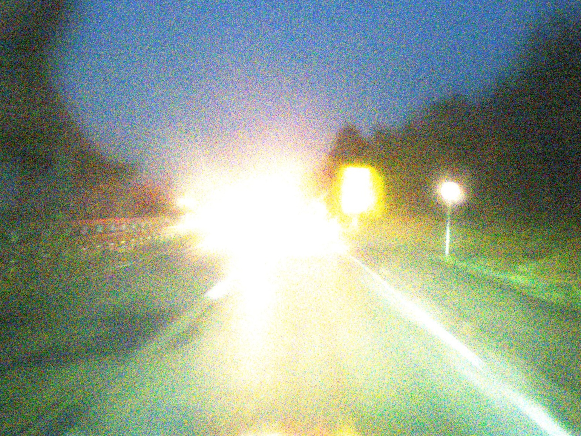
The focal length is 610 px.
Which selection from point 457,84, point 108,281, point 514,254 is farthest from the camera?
point 457,84

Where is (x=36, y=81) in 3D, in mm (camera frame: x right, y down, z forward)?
(-8379, -4293, 20485)

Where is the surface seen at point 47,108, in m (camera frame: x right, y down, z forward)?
(-9.63, -4.15, 24.64)

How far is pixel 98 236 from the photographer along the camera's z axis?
17390 millimetres

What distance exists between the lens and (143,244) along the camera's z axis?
960 inches

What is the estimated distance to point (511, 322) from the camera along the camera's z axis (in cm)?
784

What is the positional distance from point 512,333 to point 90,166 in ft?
139

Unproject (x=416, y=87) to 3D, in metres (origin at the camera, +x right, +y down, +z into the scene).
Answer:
(4.61, -4.55, 22.06)

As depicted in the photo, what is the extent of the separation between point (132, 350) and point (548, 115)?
19.1 metres

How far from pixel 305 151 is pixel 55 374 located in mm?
50943

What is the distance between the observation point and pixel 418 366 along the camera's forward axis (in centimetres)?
630

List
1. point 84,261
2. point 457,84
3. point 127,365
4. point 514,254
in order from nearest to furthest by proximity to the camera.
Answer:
point 127,365 < point 84,261 < point 514,254 < point 457,84

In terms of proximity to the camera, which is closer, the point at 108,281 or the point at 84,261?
the point at 108,281

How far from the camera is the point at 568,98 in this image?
1993cm

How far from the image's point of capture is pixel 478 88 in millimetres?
21684

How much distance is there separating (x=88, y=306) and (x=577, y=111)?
1683cm

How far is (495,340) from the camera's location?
6.98m

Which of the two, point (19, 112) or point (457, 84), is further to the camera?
point (19, 112)

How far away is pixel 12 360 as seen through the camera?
6523 millimetres

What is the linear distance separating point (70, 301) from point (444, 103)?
51.3 ft

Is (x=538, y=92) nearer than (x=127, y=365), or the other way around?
(x=127, y=365)

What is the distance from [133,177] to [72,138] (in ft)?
45.0

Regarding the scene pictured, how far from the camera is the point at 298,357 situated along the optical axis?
6794mm
